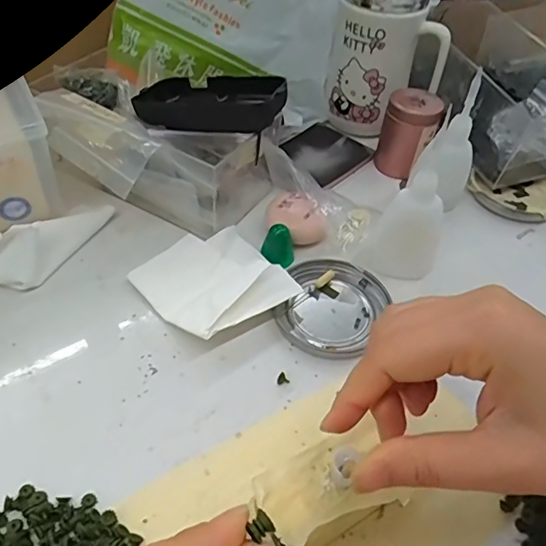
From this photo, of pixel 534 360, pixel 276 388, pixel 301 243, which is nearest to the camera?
pixel 534 360

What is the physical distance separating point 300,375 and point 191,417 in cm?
6.9

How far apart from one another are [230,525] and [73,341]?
21.1 cm

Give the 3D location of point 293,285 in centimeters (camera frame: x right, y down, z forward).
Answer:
(1.4, 0.8, 34.7)

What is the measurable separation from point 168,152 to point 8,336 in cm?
15.6

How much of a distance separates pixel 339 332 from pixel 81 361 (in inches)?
6.36

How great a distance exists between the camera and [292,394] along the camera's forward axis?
0.305 m

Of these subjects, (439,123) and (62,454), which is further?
(439,123)

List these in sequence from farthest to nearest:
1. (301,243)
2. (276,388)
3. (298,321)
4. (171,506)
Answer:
(301,243)
(298,321)
(276,388)
(171,506)

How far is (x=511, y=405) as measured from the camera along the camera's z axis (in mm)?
185

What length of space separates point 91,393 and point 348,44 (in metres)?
0.350

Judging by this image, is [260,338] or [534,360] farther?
[260,338]

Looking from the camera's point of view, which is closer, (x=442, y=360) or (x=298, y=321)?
(x=442, y=360)

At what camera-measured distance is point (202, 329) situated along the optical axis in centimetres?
30.5

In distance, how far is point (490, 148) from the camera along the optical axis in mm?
438

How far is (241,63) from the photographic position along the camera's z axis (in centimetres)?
50.7

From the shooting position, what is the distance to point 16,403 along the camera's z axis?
0.953 feet

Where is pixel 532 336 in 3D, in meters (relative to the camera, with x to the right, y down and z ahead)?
(0.092, 0.023, 0.184)

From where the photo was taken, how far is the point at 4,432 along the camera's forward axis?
0.916 feet

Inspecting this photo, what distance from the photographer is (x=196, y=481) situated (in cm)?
26.8

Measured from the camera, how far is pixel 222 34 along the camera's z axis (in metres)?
0.490

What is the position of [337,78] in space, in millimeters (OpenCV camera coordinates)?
(59, -178, 473)

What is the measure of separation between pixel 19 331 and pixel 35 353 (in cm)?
2.0
